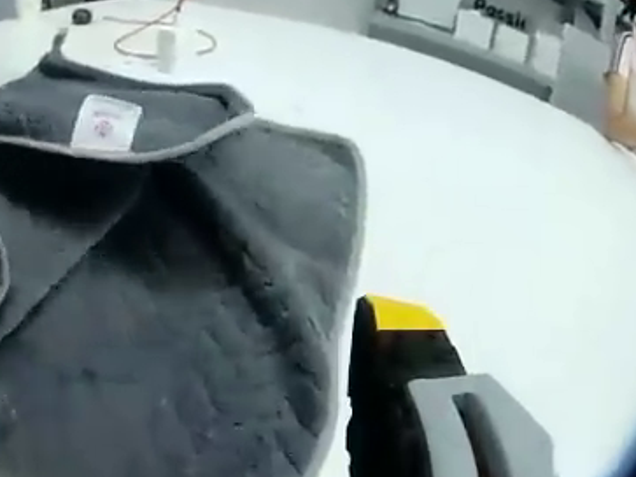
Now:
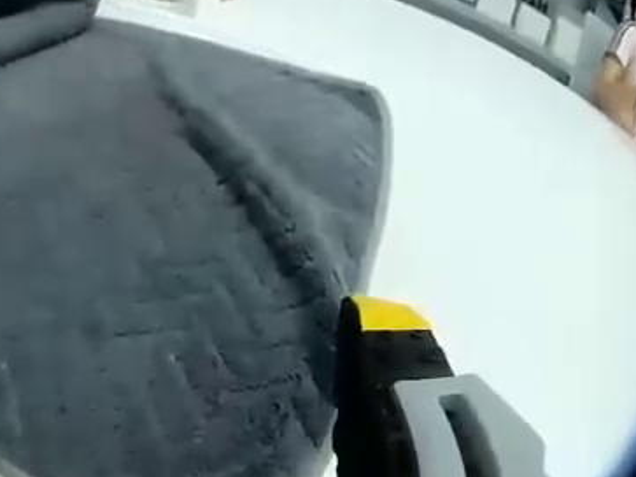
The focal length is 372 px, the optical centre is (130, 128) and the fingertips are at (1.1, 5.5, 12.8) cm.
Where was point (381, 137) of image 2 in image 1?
[356, 189]
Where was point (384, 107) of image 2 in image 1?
[359, 159]
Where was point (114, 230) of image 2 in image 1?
[104, 285]
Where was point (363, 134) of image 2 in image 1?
[339, 186]
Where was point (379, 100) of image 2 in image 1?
[354, 152]
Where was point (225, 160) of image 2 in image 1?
[204, 218]
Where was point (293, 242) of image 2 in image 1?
[271, 295]
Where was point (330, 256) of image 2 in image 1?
[306, 305]
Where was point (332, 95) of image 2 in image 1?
[307, 149]
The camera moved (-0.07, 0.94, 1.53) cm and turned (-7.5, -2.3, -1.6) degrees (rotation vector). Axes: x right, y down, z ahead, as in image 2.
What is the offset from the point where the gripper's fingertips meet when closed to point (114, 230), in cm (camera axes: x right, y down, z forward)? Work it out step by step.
In image 1: (104, 285)
Lens distortion: small
With the camera's turn undone = (104, 285) rotated by (7.5, 2.3, 1.6) degrees = (116, 230)
Shift in x = 116 - 114 = 2 px, too small to triangulate
Depth: about 16.6 cm
Right of the camera = (x - centre x) * depth / focal length = (114 - 130) * 16.6 / 372 = -0.7 cm
Down from the camera = (y - centre y) * depth / focal length = (230 - 128) * 16.6 / 372 = 4.6 cm
Offset = (right, down, depth) - fingertips = (-0.7, 4.6, 16.6) - (1.1, 5.5, 12.8) = (-1.8, -0.9, 3.8) cm
Between the fingers? no
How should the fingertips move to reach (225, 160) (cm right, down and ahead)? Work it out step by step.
In image 1: (204, 218)
Lens distortion: too large to triangulate
Depth: about 20.3 cm
Right of the camera = (x - centre x) * depth / focal length = (225 - 130) * 20.3 / 372 = 5.2 cm
Down from the camera = (y - centre y) * depth / focal length = (160 - 128) * 20.3 / 372 = 1.7 cm
Offset = (right, down, depth) - fingertips = (5.2, 1.7, 20.3) - (1.1, 5.5, 12.8) = (4.1, -3.8, 7.5) cm
Between the fingers? no
